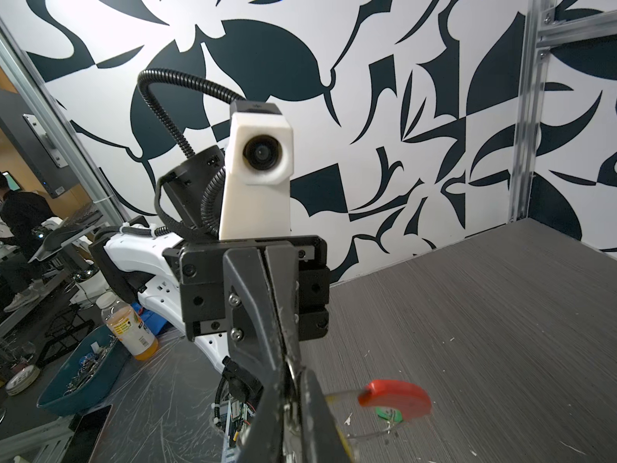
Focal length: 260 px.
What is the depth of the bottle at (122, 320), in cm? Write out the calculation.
Physical size ≈ 20.2 cm
Edge pixels: (102, 294), (151, 356)
Apparent size = √((151 − 102)² + (356 − 294)²) = 79 px
Distance from the camera = focal length × physical size ÷ apparent size = 260 × 20.2 ÷ 79 = 66.5 cm
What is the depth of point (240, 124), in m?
0.130
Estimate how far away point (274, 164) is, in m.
0.148
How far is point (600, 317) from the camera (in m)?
0.452
